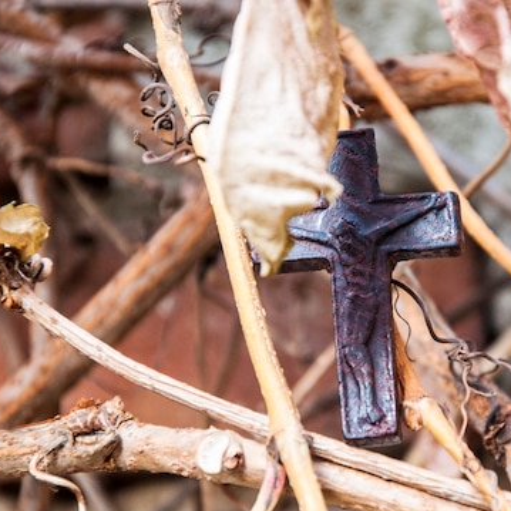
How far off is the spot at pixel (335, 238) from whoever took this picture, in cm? 27.3
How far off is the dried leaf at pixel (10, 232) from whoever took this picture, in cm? 25.3
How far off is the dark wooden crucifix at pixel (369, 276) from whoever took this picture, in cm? 27.4
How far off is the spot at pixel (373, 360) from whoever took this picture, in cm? 27.0
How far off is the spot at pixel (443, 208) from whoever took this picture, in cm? 27.3
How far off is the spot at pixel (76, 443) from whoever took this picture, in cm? 25.5
